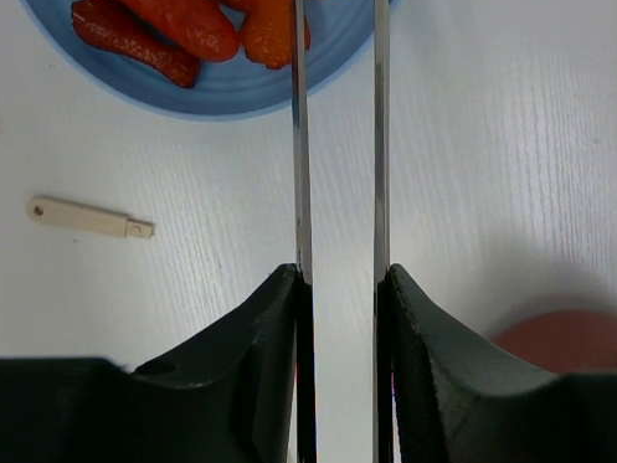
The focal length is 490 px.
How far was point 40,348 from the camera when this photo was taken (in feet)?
1.03

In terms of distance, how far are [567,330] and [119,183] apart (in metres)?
0.26

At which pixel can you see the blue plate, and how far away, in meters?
(221, 89), 0.251 meters

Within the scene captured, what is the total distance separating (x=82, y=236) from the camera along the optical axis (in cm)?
29.2

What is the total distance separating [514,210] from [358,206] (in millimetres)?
88

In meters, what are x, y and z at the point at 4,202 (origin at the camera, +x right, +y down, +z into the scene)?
(-0.177, -0.017, 0.291)

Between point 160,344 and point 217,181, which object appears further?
point 160,344

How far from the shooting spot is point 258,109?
23.8 cm

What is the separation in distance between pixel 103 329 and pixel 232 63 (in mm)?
180

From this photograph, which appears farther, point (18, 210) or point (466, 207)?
point (18, 210)

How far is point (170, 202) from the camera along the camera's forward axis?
11.09 inches

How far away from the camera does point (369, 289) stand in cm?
28.4

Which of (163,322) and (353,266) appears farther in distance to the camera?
(163,322)

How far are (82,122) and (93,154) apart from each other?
0.02 metres

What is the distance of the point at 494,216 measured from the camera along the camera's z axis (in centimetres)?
26.6

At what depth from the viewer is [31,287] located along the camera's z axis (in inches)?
11.98

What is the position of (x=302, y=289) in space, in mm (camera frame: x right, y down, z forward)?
(-2, 16, 133)

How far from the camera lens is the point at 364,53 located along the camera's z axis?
0.25 meters
